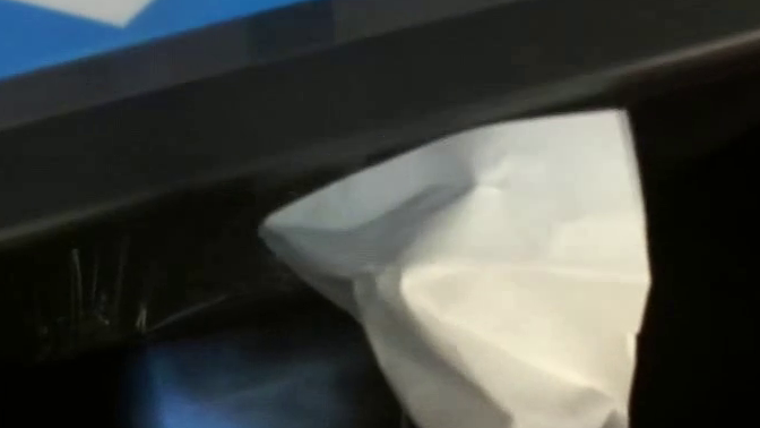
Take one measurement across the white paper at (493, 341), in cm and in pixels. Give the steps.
Real size ≈ 4.8 cm
Edge pixels: (407, 410), (643, 223)
Size in the image = √((643 − 407)² + (410 − 223)²) = 301 px
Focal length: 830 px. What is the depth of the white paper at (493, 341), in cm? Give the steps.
Distance = focal length × real size / size in the image = 830 × 4.8 / 301 = 13.2 cm
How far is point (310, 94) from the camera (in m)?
0.122
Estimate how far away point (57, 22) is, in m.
0.123
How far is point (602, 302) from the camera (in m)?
0.131
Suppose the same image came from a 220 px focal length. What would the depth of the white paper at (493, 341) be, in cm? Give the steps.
Distance = focal length × real size / size in the image = 220 × 4.8 / 301 = 3.5 cm
